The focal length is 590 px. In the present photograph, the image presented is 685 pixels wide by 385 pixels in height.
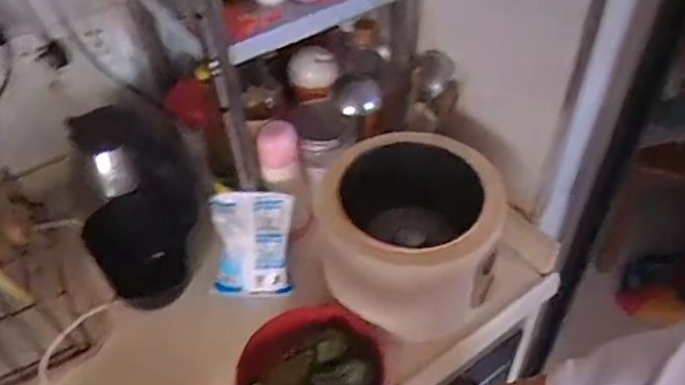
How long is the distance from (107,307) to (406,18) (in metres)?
0.536

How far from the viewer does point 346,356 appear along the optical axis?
0.666 metres

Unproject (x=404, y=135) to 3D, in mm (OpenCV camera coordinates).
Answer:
(77, -71, 729)

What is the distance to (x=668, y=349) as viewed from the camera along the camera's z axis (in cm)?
40.2

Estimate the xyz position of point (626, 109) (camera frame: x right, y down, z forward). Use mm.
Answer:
(339, -99, 698)

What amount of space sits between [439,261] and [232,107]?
0.289 m

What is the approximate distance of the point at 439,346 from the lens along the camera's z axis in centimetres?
71.4

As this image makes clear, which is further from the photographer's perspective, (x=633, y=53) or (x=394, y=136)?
(x=394, y=136)

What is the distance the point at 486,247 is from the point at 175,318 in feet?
1.389

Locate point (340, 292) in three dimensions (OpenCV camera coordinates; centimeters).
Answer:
(-0.2, 11.4, 67.8)

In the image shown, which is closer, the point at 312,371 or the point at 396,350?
the point at 312,371

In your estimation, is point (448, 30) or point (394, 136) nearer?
point (394, 136)

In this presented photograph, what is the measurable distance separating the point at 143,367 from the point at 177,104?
1.133 ft

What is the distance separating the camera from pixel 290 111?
2.696 feet

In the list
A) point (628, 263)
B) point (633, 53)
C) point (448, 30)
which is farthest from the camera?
point (628, 263)

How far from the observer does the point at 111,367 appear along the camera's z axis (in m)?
0.727

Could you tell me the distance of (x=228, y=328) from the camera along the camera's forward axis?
31.95 inches

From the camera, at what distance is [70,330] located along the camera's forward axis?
71.6 centimetres

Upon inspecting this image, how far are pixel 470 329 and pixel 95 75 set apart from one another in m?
0.600

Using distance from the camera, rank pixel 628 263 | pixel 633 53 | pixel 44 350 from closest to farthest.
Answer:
pixel 633 53, pixel 44 350, pixel 628 263

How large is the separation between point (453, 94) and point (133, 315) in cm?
50.1

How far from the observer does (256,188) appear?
754 mm

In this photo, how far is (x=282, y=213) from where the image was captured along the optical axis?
0.751 metres
